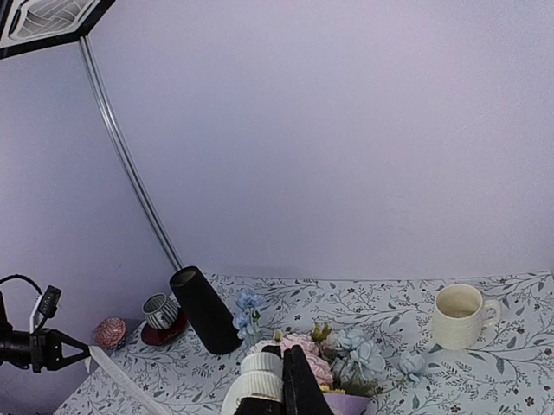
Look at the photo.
Which is nearer to us in this shot, the point at x=112, y=70 or the point at x=203, y=12?
A. the point at x=203, y=12 B. the point at x=112, y=70
Answer: A. the point at x=203, y=12
Which of these two is further from the camera: the point at x=447, y=142, the point at x=74, y=215?
A. the point at x=447, y=142 B. the point at x=74, y=215
Answer: B. the point at x=74, y=215
distance camera the point at x=373, y=124
A. 525 millimeters B. 1025 millimeters C. 268 millimeters
Answer: A. 525 millimeters
Checking: how far is the point at x=447, y=142 from the point at x=112, y=70?
A. 928 millimeters B. 480 millimeters
Answer: A. 928 millimeters
Quick one: the point at x=115, y=226 or the point at x=466, y=323, which is farther out from the camera?
A. the point at x=466, y=323 B. the point at x=115, y=226
Answer: B. the point at x=115, y=226
